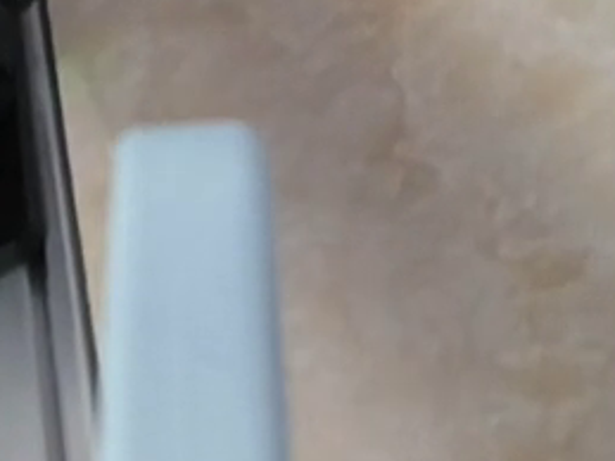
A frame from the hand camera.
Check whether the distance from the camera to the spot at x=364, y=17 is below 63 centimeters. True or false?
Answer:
True.
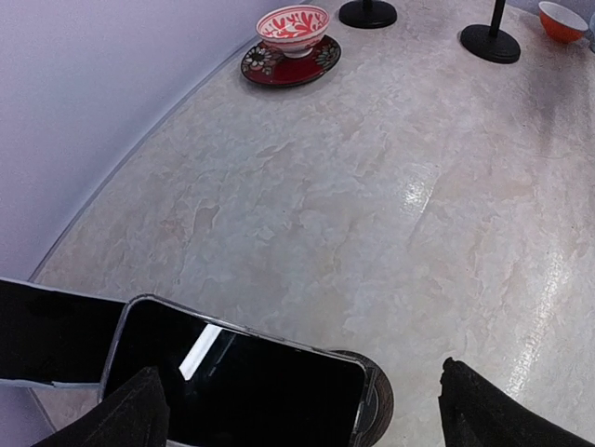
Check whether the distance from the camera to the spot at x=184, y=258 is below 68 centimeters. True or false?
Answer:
True.
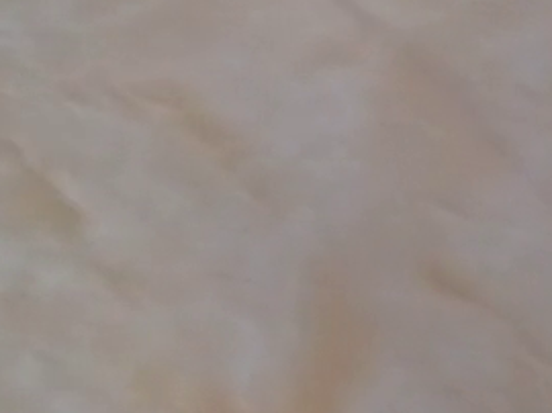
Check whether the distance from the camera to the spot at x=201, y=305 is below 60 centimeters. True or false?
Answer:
True.
